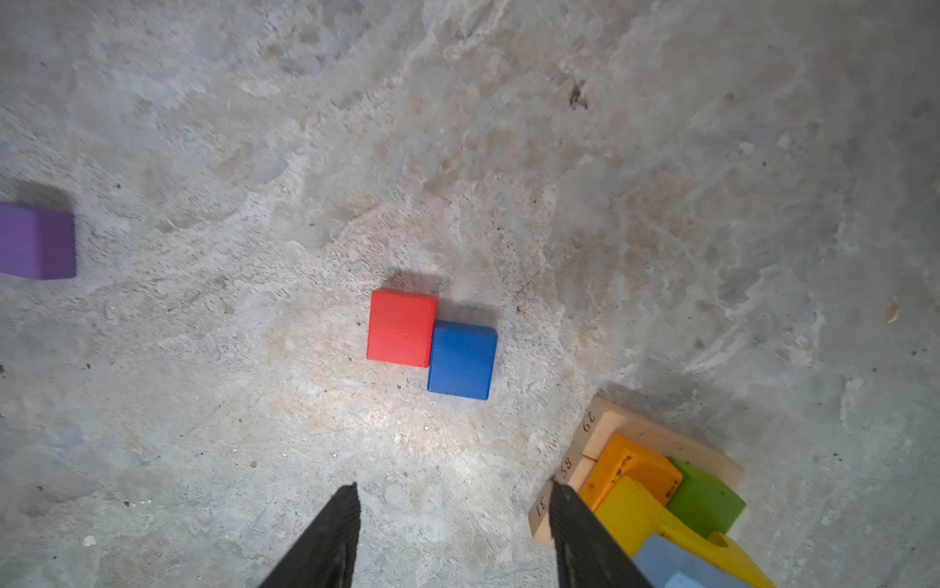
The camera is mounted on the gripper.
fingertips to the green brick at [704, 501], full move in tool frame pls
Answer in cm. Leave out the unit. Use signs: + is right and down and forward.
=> 11, 4, 3
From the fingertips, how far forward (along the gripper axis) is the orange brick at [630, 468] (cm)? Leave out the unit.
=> 4
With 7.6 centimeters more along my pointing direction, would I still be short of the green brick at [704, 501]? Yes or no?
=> no
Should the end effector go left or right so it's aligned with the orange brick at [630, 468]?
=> right
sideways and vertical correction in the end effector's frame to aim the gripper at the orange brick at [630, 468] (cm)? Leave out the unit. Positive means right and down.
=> 8, 3
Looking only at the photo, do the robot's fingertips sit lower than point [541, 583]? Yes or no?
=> no
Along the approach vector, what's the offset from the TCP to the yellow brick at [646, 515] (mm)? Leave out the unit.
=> 18
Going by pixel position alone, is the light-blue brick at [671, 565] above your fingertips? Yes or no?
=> no
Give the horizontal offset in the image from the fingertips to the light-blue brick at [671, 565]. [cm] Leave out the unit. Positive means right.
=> 7
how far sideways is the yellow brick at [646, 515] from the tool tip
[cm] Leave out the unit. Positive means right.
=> 8
